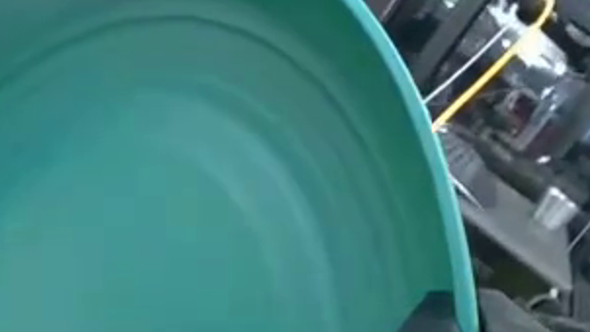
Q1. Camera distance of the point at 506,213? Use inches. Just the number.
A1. 45.7

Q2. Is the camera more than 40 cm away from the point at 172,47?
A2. no

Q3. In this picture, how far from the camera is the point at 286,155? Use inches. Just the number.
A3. 5.8

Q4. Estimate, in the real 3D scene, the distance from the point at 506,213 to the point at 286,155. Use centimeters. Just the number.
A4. 109.5

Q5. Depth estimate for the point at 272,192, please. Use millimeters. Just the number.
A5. 149

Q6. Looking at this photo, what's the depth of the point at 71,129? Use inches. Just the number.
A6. 7.1

